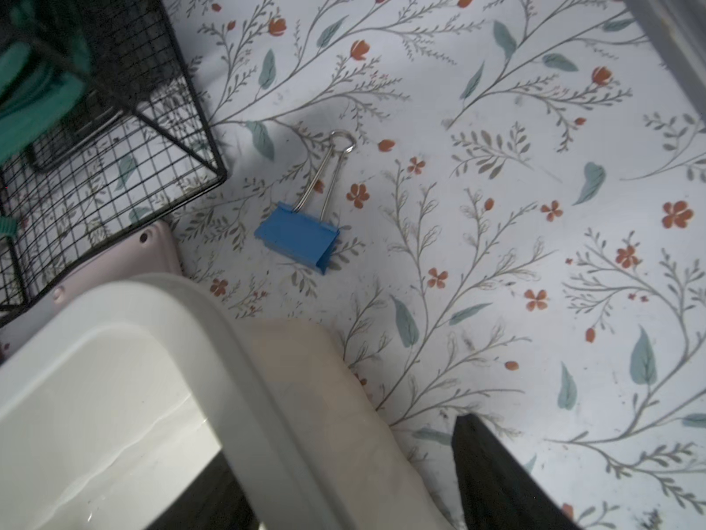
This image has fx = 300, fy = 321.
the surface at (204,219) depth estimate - 24.6 cm.
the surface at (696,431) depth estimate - 16.3 cm.
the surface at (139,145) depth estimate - 26.3 cm.
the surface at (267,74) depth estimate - 24.1 cm.
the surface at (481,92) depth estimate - 20.2 cm.
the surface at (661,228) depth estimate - 17.3 cm.
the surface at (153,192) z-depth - 25.3 cm.
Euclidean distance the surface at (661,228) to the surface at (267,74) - 29.4 cm.
